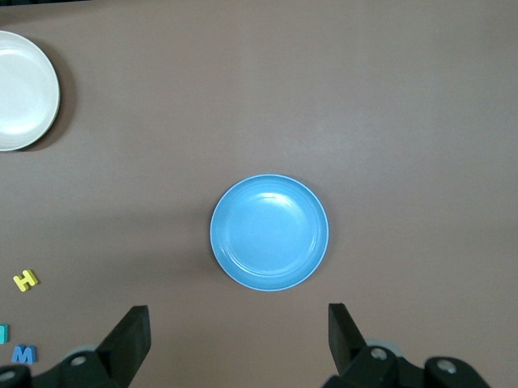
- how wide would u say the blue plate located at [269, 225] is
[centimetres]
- 19.6 cm
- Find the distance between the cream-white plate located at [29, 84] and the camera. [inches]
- 21.2 in
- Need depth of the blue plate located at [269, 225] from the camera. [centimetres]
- 53.8 cm
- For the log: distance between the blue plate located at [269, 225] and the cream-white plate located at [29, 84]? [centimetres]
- 48.3 cm
